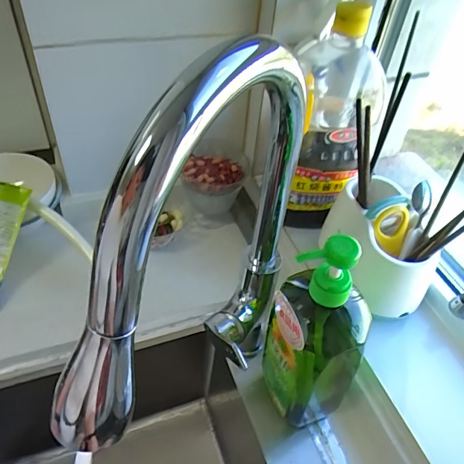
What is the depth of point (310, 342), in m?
0.40
